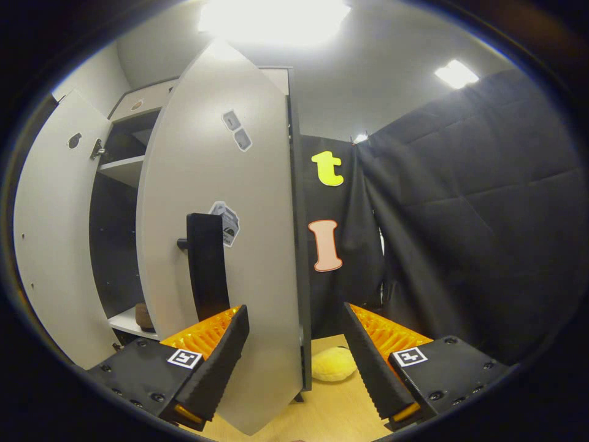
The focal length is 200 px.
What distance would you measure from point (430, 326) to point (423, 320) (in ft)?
0.21

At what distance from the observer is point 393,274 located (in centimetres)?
102.8

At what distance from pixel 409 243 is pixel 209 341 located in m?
1.12

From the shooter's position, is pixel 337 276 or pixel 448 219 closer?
pixel 448 219

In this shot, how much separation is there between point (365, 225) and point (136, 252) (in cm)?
130.9

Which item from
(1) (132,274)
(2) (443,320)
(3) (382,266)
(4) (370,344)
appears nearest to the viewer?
(4) (370,344)

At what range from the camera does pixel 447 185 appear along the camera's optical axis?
739 millimetres

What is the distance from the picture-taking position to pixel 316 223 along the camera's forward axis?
1.34 m

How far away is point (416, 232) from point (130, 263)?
127.5cm

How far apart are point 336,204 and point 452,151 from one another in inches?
35.55

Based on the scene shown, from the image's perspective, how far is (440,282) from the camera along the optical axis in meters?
0.73

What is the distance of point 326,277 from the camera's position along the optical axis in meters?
1.26

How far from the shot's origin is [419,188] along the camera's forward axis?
91.2 cm

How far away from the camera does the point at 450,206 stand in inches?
28.46

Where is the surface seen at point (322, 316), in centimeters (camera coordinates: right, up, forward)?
(18.6, -71.7, 116.4)

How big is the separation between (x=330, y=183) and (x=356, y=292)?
0.91 m

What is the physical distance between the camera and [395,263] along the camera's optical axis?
3.404ft

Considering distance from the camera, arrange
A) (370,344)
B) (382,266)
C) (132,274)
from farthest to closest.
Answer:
(382,266) > (132,274) > (370,344)

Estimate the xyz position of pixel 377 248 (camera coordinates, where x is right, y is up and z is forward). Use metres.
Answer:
(0.549, -0.208, 1.222)

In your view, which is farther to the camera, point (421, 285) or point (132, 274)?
point (421, 285)

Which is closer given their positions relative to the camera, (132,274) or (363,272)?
(132,274)

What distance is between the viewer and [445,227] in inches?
29.24

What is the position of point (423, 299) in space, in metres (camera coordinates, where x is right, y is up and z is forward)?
(0.663, -0.451, 0.783)
